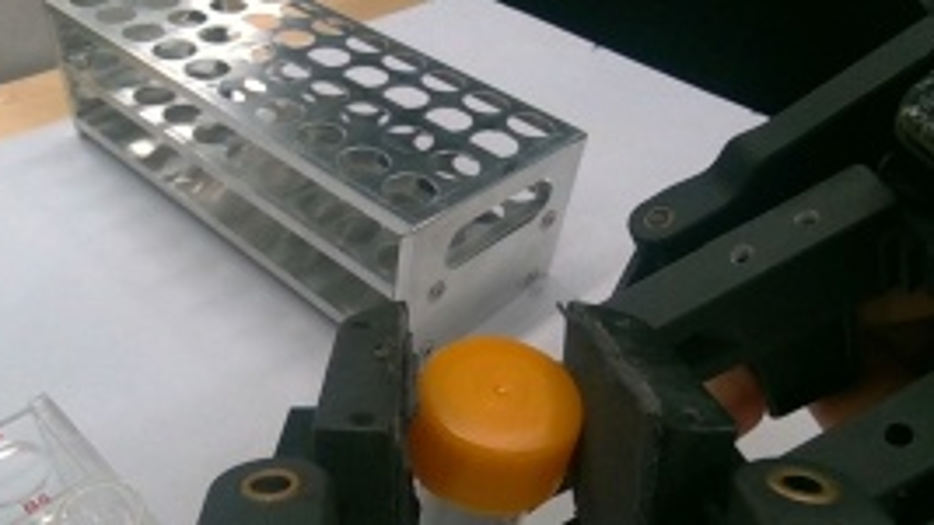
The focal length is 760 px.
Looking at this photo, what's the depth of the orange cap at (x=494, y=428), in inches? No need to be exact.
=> Approx. 4 in.
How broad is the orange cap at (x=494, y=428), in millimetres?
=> Approx. 20 mm.
